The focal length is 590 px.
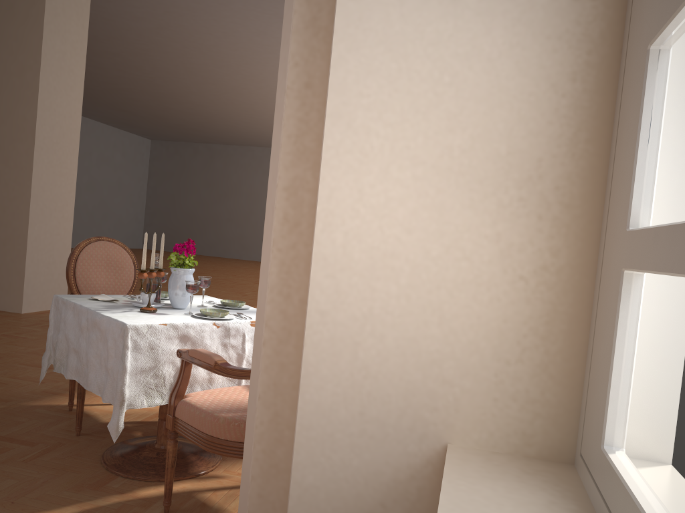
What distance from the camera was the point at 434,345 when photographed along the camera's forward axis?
743 mm

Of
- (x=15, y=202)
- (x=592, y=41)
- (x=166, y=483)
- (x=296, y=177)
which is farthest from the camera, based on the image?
(x=15, y=202)

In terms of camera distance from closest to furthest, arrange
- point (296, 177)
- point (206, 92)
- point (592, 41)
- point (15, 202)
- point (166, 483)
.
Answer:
1. point (592, 41)
2. point (296, 177)
3. point (166, 483)
4. point (15, 202)
5. point (206, 92)

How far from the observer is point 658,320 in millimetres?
484

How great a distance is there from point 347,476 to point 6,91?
21.1 ft

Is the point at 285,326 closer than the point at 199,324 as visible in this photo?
Yes

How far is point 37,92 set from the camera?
582 cm

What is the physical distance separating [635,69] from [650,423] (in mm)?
362

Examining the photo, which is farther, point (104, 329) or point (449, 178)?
point (104, 329)

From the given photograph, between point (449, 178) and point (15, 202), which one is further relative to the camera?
point (15, 202)

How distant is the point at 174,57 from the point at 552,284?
1109 centimetres

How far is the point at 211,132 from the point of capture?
18642 mm

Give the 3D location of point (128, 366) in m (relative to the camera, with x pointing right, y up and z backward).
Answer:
(-0.75, -0.36, -2.07)

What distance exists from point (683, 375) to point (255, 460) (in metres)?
0.74

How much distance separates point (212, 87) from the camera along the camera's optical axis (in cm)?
1264

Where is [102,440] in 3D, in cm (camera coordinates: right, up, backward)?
(-112, -83, -277)

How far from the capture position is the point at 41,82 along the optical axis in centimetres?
584

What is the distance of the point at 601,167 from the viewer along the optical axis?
2.29ft

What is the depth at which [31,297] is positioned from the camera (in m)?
6.01

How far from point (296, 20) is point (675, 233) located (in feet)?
2.37

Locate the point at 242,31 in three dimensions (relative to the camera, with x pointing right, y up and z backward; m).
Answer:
(-1.49, 3.48, -8.85)

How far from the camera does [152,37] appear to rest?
31.4ft

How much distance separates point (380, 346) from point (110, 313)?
1759mm
